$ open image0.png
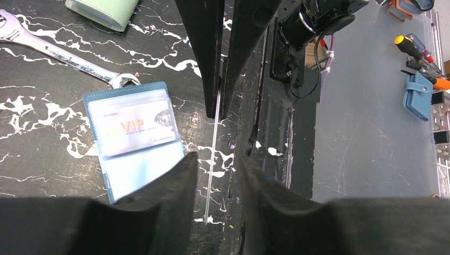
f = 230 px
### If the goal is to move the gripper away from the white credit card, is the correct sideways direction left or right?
right

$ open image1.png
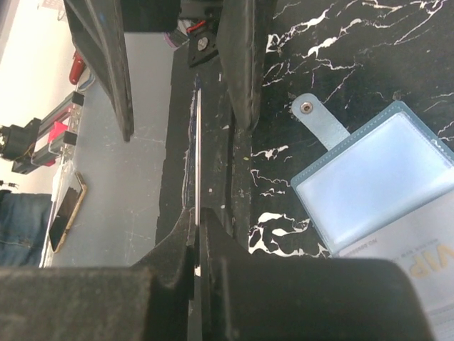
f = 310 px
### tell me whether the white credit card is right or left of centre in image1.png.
right

